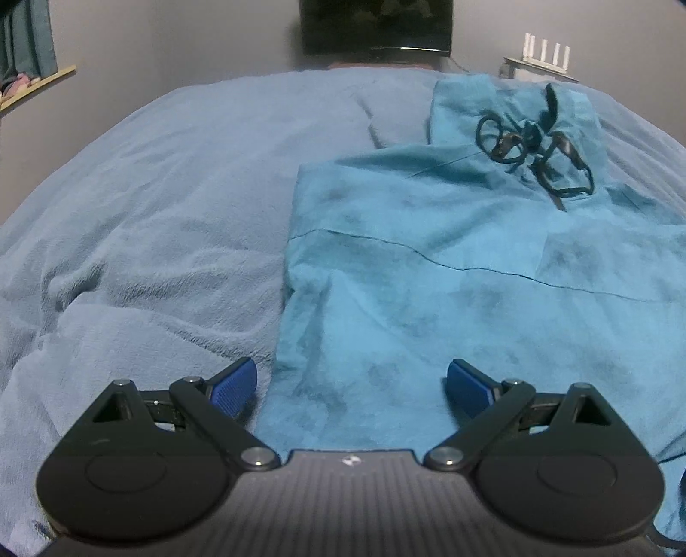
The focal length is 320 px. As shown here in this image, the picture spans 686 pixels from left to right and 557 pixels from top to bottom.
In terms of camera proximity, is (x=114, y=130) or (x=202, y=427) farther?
(x=114, y=130)

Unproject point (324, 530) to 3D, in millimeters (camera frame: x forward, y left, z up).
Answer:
(41, 3, -42)

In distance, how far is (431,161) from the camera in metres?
0.339

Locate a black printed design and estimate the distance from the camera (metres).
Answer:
(536, 149), 0.362 metres

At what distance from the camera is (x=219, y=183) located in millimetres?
352

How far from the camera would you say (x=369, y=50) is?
1413mm

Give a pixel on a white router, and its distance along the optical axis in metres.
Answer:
(543, 57), 1.274 metres

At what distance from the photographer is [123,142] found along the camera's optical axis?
1.881 feet

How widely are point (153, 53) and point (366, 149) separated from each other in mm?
2242

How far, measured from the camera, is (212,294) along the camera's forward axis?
224mm

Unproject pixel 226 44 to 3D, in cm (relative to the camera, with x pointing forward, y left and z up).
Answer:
(150.8, 72.2, 147.4)

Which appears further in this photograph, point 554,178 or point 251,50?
point 251,50

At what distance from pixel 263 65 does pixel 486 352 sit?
205.4 centimetres

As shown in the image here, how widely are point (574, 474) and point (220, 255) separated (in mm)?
268

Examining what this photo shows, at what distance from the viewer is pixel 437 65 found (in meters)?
1.459

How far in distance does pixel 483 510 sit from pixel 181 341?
20.0 centimetres

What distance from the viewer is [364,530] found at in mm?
41

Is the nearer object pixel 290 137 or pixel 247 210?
pixel 247 210

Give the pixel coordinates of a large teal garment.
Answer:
(429, 266)

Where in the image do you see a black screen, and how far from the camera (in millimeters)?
[378,25], 1269 millimeters

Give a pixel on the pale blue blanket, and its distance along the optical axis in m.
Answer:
(163,192), 0.351 m

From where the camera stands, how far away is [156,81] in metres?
1.664
